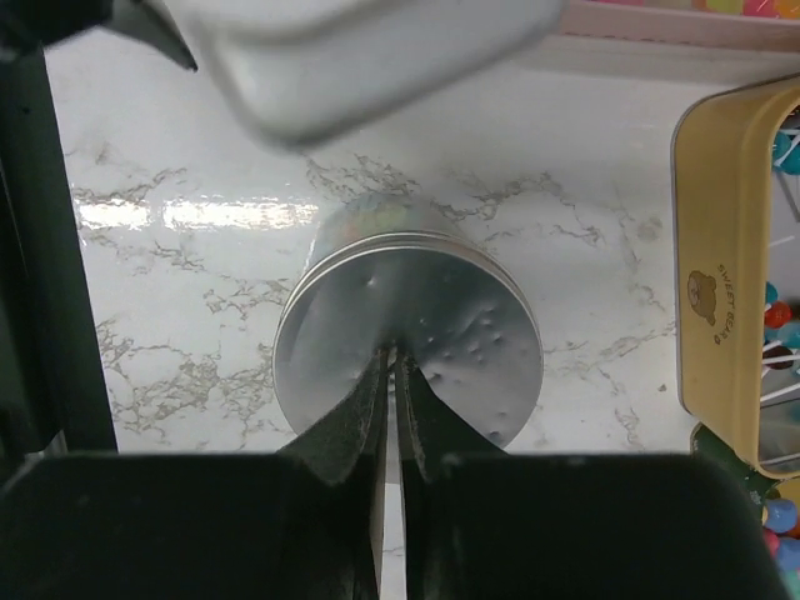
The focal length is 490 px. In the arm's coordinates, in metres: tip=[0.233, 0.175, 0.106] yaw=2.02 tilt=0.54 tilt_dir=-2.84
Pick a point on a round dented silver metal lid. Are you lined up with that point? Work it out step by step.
Round dented silver metal lid: at (459, 313)
Going straight down, the gripper lands at: (375, 274)
Gap right in the image ~ 0.020 m
Gap up in the image ~ 0.018 m, ignoring height (the point only appears below the landing spot because of the viewpoint)
Image right, in the arm's axes = (cos(yaw), sin(yaw)) = (cos(2.02), sin(2.02)) = (-0.434, 0.901)
Image up, in the arm's axes = (-sin(yaw), cos(yaw)) = (-0.901, -0.434)
Move = gap right * image right + gap up * image up = 0.020 * (-0.434, 0.901) + 0.018 * (-0.901, -0.434) = (-0.025, 0.010) m
Target = tip + move = (0.233, 0.175) + (-0.025, 0.010) = (0.208, 0.185) m
Distance to move = sqrt((-0.025)**2 + 0.010**2) = 0.027 m
Lined up (within 0.02 m)? 0.027 >= 0.02, so no
